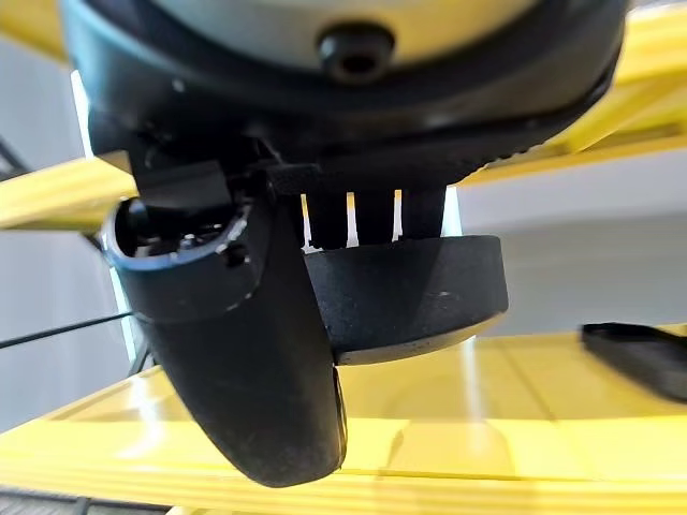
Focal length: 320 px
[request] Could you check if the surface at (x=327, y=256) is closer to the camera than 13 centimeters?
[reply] yes
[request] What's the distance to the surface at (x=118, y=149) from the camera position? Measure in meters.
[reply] 0.060 meters
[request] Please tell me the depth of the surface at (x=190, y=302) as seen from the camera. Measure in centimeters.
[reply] 6.1 centimeters
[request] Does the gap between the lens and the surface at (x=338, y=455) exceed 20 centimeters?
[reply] no
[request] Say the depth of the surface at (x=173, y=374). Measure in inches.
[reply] 2.6 inches
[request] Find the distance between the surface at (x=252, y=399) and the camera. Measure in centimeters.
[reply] 7.0 centimeters
